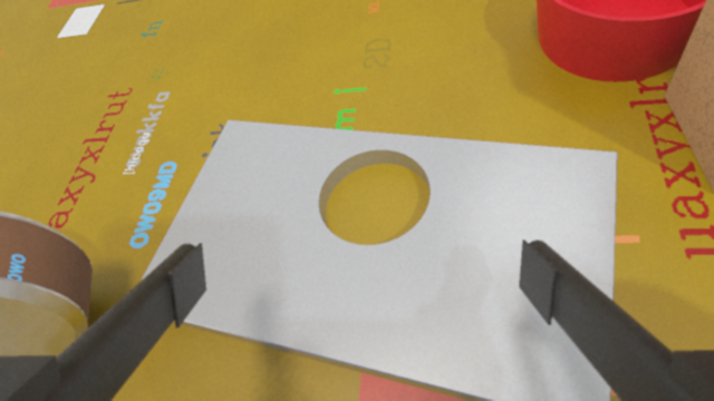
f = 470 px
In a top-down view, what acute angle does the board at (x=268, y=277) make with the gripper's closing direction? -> about 17°
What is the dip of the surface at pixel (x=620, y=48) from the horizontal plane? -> about 83°
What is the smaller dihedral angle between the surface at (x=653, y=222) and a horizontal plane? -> about 0°
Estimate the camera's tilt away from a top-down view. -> about 35°
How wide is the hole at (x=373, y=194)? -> about 0.051 meters
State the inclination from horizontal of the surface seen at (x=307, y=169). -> about 0°
